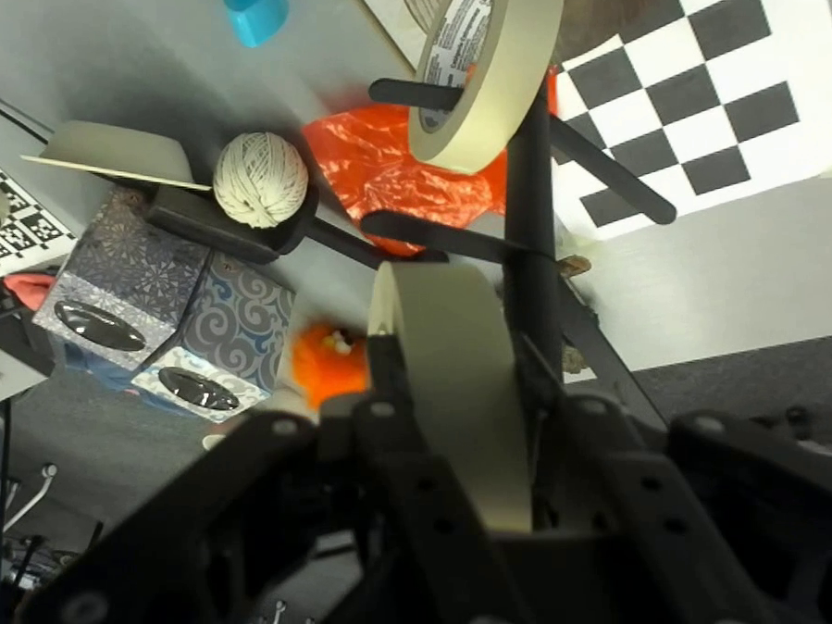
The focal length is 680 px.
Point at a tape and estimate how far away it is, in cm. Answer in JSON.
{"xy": [436, 305], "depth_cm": 16.8}
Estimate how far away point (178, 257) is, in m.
0.67
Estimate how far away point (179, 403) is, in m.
0.77
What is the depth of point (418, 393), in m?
0.15
